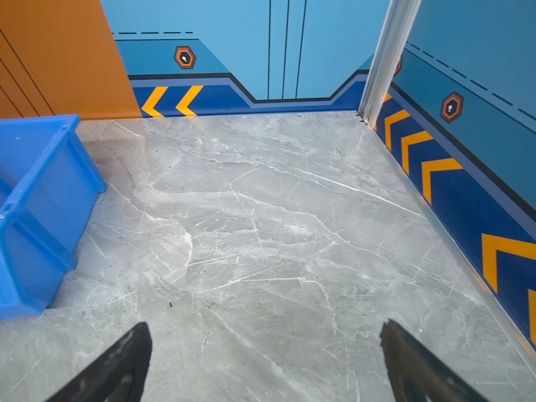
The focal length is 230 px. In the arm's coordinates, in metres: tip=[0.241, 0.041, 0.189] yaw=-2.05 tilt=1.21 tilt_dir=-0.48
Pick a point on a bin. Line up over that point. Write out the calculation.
Bin: pixel (24, 183)
Where the gripper would land: (264, 388)
Gap right in the picture ≈ -0.254 m
Gap up in the picture ≈ 0.154 m
Picture right, in the arm's axes = (cos(yaw), sin(yaw)) = (cos(-2.05), sin(-2.05)) = (-0.461, -0.887)
Picture up, in the arm's axes = (-sin(yaw), cos(yaw)) = (0.887, -0.461)
Move = gap right × picture right + gap up × picture up = -0.254 × (-0.461, -0.887) + 0.154 × (0.887, -0.461) = (0.254, 0.154) m
Target = tip + move = (0.241, 0.041) + (0.254, 0.154) = (0.495, 0.195) m
Length of the move = √(0.254² + 0.154²) = 0.297 m
Lined up before the move (within 0.02 m)? 0.297 ≥ 0.02, so no
